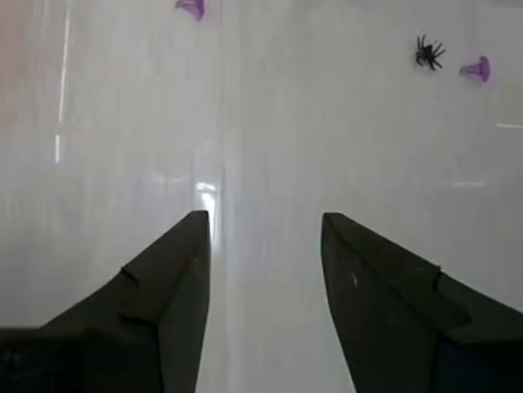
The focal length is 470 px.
<question>If only the right half of the picture were kept, would the black spider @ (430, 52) be cropped out? Answer in JSON.</question>
<answer>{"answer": "no"}</answer>
<question>Is the black spider inside a full-height crop that spans from the image's right edge to the gripper? Answer in JSON.</question>
<answer>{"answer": "yes"}</answer>
